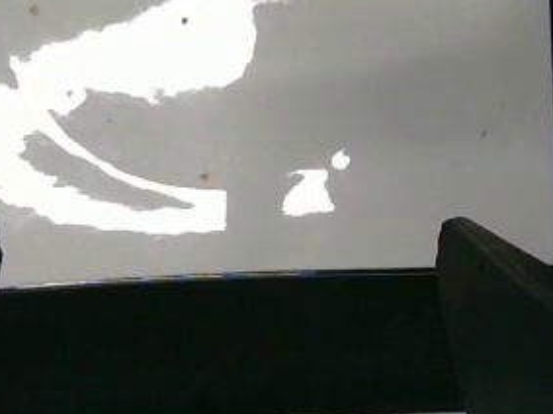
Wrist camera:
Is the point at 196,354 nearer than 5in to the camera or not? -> No.
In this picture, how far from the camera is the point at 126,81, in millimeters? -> 254mm.
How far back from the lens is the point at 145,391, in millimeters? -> 293mm.
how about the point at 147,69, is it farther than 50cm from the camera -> No.
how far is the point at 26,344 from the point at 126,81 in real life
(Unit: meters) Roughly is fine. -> 0.11m.
